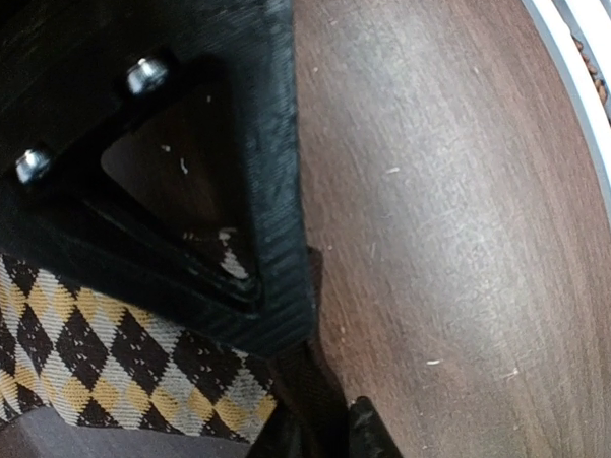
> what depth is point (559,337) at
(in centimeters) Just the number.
10
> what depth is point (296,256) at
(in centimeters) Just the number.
6
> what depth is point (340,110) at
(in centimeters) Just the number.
10
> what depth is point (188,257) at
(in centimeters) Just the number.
6
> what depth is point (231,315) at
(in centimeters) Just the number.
6
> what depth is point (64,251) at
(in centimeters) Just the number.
4
